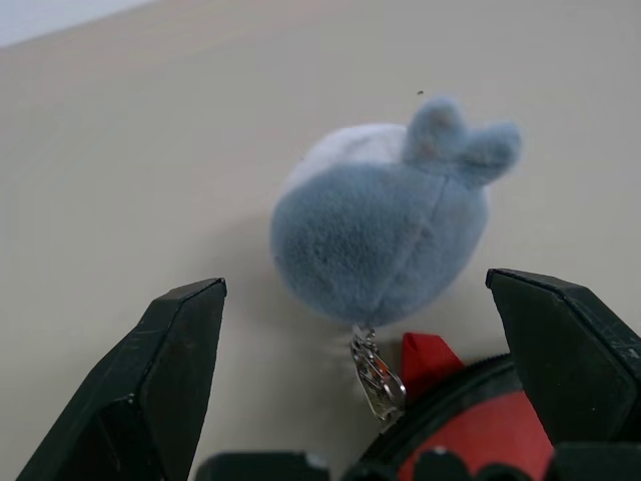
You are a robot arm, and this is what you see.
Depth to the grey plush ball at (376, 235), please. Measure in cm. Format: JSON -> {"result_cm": 11.5}
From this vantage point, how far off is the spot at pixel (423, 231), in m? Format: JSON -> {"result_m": 0.117}
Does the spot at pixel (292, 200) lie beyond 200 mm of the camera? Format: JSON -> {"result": false}
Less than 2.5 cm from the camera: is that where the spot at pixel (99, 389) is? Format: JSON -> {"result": false}
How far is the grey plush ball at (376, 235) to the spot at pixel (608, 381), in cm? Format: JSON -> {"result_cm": 6.5}
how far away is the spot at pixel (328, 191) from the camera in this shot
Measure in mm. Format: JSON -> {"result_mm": 116}
